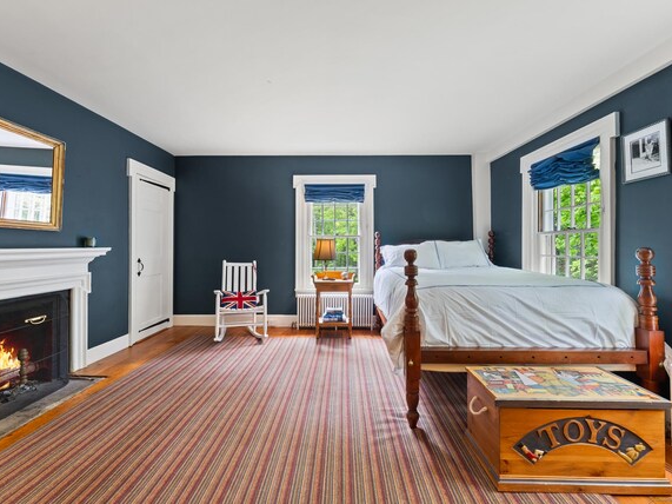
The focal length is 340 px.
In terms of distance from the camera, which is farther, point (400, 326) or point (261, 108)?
point (261, 108)

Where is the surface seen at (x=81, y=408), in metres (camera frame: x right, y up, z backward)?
(-1.79, -1.10, -2.36)

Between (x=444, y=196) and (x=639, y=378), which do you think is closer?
(x=639, y=378)

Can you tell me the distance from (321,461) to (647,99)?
3.22m

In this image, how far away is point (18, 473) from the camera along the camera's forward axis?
1.68 meters

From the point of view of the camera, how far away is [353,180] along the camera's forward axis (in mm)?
4774

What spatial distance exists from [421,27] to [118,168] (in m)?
3.38

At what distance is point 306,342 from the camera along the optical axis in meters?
4.04

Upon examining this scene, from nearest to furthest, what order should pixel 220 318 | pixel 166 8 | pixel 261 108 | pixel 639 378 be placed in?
1. pixel 166 8
2. pixel 639 378
3. pixel 261 108
4. pixel 220 318

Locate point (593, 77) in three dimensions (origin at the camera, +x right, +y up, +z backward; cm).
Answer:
(202, 137, -264)

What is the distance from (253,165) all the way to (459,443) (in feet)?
13.7

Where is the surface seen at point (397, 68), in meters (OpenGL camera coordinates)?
(0.45, 1.35, -2.49)

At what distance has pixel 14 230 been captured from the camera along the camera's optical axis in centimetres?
253

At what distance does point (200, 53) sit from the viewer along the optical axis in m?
2.29

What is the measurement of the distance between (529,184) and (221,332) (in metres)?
4.05

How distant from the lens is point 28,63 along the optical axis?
2.45 metres

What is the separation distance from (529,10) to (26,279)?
379cm

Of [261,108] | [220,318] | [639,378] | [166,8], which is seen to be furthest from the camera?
[220,318]

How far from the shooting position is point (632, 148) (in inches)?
97.8

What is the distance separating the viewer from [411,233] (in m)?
4.81

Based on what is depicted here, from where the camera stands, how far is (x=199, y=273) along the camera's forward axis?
15.8 ft

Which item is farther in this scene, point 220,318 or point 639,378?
point 220,318

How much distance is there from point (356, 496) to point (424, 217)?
12.6 feet
